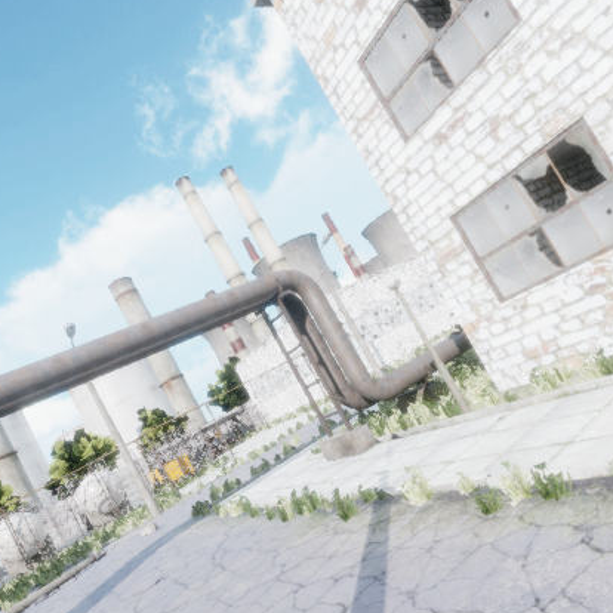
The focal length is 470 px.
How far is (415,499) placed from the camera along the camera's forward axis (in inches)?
259

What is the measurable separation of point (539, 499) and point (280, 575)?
367cm

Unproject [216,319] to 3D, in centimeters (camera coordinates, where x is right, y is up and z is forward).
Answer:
(-248, -41, 1276)

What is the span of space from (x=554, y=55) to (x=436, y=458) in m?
6.85

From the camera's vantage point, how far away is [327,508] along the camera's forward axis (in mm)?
8563

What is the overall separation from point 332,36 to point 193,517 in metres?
14.6

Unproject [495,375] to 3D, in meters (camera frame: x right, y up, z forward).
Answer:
(4.21, -1.65, 11.06)

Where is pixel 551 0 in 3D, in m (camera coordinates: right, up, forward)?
(3.71, 4.61, 8.46)

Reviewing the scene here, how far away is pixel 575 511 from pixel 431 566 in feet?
4.79

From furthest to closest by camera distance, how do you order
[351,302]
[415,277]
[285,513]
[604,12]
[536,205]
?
[415,277], [351,302], [536,205], [285,513], [604,12]

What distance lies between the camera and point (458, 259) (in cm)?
1091

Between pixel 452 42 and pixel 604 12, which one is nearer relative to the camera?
pixel 604 12

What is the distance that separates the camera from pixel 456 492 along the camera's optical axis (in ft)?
21.0

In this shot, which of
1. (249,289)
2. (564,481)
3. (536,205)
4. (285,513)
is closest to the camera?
(564,481)

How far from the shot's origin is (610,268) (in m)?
8.82

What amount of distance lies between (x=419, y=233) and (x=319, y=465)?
6927 millimetres

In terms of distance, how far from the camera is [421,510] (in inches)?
251

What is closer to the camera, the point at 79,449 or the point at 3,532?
the point at 3,532

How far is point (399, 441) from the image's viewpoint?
1123 cm

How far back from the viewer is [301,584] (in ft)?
19.1

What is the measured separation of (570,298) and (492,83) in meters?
4.13

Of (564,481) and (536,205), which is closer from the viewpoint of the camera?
(564,481)

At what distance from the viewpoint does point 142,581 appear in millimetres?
10260
